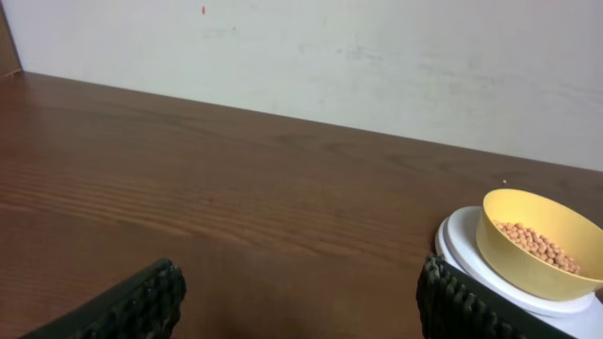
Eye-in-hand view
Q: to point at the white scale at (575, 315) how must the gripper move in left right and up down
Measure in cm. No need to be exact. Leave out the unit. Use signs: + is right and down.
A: [25, 17]
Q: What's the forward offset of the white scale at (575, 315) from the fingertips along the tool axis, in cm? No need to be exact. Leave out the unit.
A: 12
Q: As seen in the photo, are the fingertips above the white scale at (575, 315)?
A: yes
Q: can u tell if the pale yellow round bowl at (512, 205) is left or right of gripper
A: right
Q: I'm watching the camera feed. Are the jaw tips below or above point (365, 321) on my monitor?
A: above
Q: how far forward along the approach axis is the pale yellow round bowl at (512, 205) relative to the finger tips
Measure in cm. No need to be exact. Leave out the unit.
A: 22
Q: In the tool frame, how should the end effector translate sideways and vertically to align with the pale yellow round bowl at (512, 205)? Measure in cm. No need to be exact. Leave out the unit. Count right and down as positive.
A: [23, 11]
